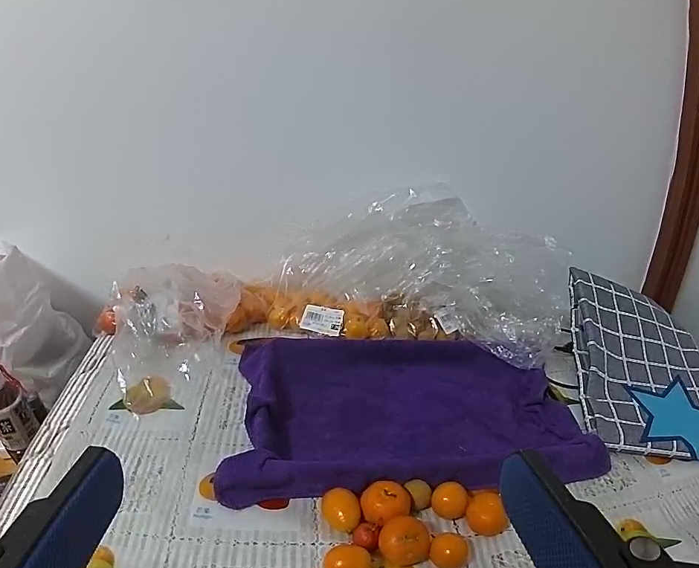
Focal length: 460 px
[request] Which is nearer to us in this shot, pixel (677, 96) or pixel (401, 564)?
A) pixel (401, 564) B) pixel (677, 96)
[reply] A
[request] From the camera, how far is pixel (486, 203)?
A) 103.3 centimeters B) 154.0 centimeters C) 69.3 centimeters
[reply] C
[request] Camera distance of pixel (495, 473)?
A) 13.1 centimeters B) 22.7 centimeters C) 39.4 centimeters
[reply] C
